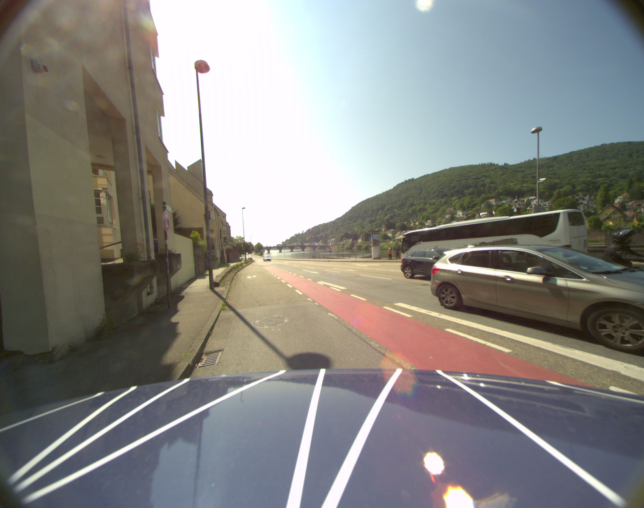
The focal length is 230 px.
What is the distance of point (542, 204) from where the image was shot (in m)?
17.6

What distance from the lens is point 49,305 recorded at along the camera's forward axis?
322 centimetres

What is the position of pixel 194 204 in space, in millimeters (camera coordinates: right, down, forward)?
(-17818, -7261, 31315)

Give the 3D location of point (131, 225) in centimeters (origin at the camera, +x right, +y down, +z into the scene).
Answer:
(-526, -84, 618)

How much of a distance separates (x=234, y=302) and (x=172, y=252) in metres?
4.88

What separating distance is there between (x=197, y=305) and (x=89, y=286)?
12.0 feet

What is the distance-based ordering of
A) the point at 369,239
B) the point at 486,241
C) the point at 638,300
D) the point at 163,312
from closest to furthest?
the point at 638,300
the point at 163,312
the point at 486,241
the point at 369,239

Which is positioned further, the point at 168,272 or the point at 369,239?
the point at 369,239

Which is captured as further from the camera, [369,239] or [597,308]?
[369,239]

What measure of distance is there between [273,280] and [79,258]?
34.3ft

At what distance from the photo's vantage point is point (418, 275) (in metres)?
10.9

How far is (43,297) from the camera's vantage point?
3.11 metres

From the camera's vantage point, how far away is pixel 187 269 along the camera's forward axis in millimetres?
14527

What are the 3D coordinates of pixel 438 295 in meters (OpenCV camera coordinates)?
(2.96, 1.01, 5.82)

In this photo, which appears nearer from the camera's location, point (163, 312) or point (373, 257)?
point (163, 312)

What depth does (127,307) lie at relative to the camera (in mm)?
5601

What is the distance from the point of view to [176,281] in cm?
1092

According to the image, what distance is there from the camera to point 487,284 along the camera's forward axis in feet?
15.0

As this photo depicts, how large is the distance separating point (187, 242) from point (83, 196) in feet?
39.2

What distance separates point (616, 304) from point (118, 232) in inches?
395

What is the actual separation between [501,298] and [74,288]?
7.73 metres

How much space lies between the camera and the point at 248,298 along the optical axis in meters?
8.85

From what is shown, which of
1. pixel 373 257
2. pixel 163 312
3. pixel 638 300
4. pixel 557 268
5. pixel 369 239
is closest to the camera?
pixel 638 300
